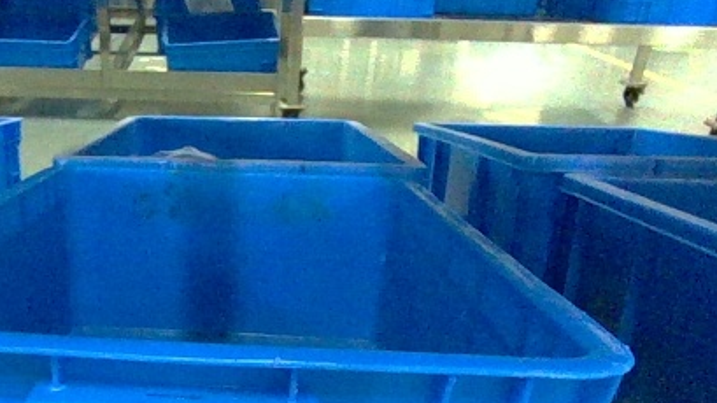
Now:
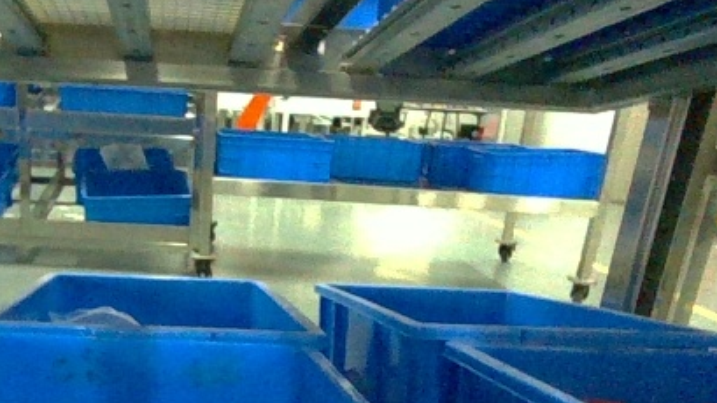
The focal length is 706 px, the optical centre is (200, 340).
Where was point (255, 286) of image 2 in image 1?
[347, 125]
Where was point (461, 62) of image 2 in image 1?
out of view
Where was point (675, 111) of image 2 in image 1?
out of view
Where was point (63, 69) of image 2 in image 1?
out of view
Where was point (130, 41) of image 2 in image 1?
out of view
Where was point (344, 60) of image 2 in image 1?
out of view
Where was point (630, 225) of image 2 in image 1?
out of view
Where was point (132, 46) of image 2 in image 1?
out of view
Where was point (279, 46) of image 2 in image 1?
out of view
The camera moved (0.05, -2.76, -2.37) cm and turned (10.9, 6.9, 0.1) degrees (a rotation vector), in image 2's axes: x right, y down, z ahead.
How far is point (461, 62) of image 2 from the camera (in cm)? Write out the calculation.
In image 1: out of view, so can't triangulate
Depth ≈ 95.0 cm
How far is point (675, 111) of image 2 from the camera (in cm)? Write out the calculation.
In image 1: out of view, so can't triangulate
Depth ≈ 92.1 cm
